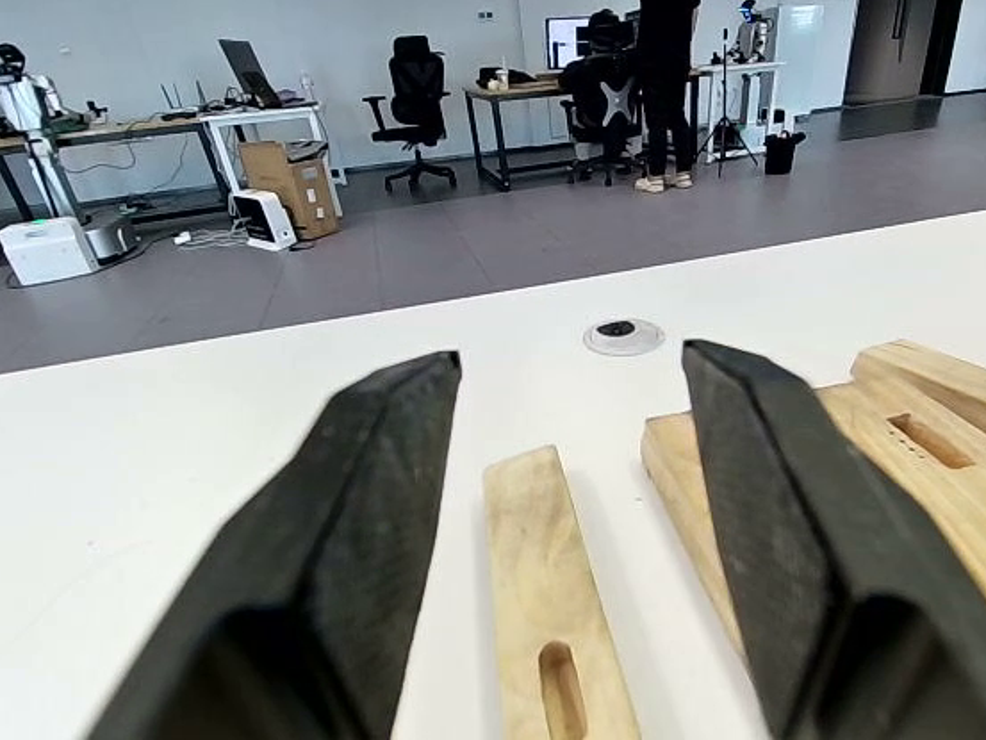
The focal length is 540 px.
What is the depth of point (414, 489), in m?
0.077
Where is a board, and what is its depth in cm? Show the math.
Position in the image: (558, 669)
Edges: (496, 620), (597, 591)
Span in pixels = √((597 - 496)² + (620 - 591)²) = 105 px
True span ≈ 3.3 cm
Depth = focal length × true span / span in pixels = 540 × 3.3 / 105 = 17.0 cm
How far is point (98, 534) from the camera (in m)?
0.259
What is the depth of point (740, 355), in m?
0.083
